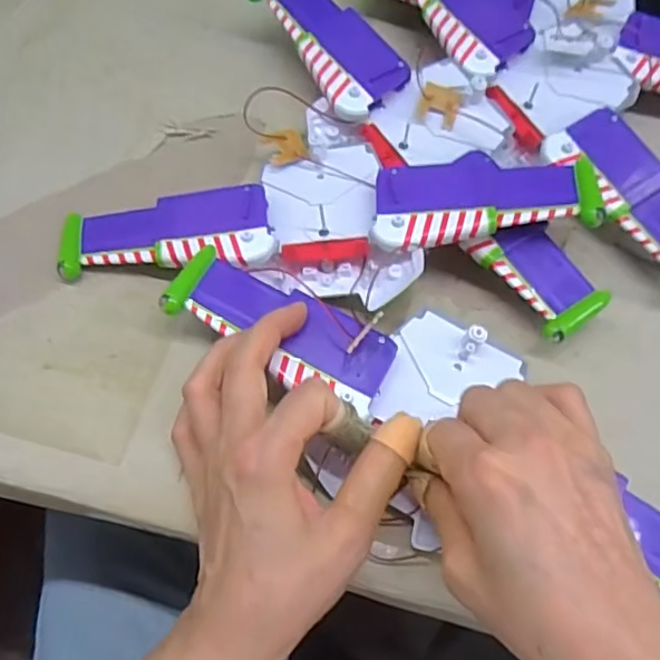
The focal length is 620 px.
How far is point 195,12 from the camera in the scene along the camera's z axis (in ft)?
1.475

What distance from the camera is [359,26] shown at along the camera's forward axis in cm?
39.7

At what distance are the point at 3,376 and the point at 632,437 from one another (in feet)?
1.121

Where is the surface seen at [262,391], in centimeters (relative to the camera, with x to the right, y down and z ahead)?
(-3.1, 2.8, 28.4)

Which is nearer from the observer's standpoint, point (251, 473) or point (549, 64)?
point (251, 473)

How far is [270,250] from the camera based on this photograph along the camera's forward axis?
34.6cm

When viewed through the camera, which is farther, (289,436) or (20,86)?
(20,86)

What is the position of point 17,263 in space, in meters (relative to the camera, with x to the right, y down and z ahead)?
(-0.178, -0.038, 0.354)

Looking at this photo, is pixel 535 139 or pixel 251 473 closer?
pixel 251 473

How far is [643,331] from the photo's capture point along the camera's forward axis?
36.5 centimetres

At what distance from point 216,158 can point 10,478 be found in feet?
0.729

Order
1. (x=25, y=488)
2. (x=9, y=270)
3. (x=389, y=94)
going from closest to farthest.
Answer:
(x=25, y=488) < (x=9, y=270) < (x=389, y=94)

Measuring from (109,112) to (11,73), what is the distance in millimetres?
79

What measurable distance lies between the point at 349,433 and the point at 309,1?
287mm

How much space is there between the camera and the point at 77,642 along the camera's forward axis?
0.449 metres

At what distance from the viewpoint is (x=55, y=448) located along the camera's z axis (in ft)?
1.043

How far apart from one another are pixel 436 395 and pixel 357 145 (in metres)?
0.162

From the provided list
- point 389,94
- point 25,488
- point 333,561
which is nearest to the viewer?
point 333,561

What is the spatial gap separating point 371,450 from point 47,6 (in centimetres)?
40.2

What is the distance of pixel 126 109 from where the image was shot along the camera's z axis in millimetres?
408

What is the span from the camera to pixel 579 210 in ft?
1.089

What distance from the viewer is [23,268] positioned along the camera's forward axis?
0.354 m

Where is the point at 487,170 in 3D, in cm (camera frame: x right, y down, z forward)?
(9.0, -9.1, 35.5)
